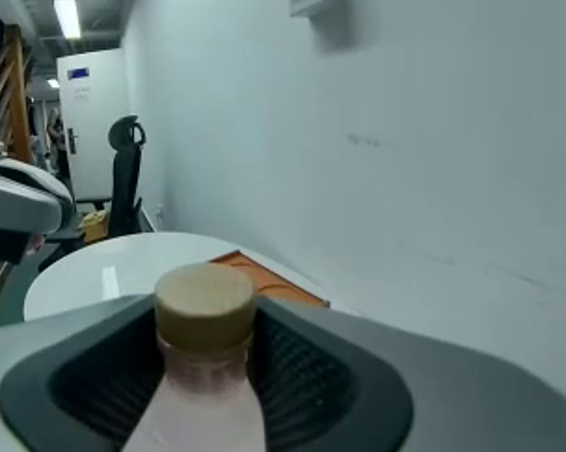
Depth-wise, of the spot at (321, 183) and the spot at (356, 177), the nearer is the spot at (356, 177).
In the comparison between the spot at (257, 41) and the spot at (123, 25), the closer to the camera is the spot at (257, 41).
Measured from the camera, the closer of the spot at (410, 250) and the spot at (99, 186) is the spot at (410, 250).
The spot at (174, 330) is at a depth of 91 mm.
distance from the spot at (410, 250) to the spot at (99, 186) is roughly 3371 mm
